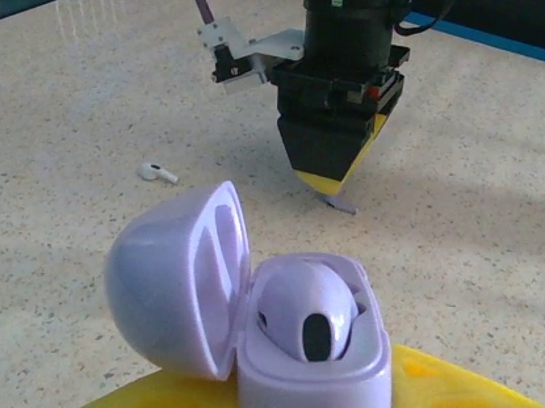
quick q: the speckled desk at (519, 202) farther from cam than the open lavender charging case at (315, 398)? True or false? true
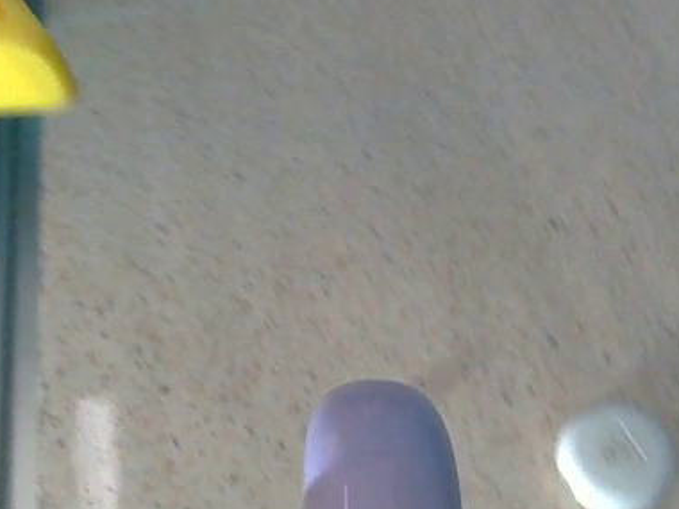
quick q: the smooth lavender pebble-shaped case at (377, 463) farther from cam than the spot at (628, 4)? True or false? false
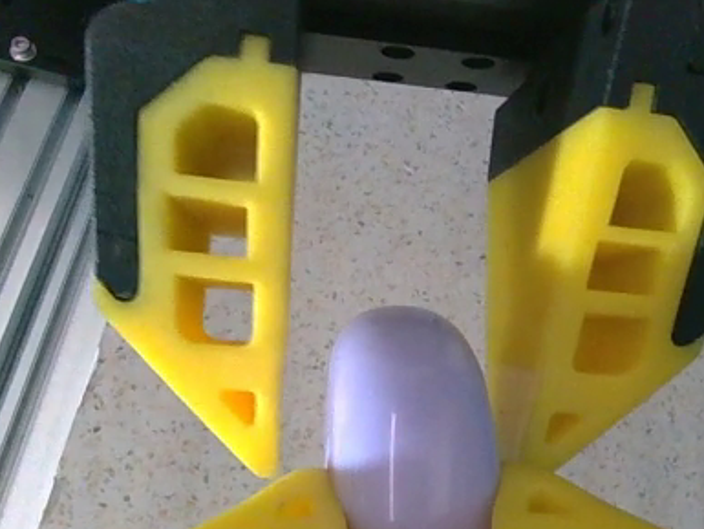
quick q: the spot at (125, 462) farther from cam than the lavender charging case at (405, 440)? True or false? true
